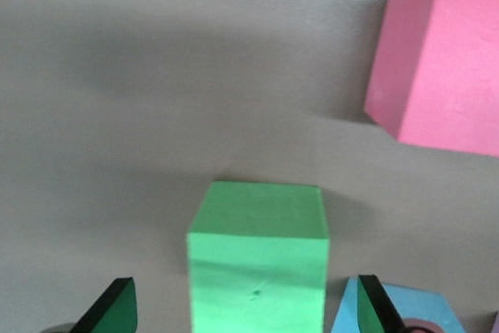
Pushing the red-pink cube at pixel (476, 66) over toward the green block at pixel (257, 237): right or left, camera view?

left

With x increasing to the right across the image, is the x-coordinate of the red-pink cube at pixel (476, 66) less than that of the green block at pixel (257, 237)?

no

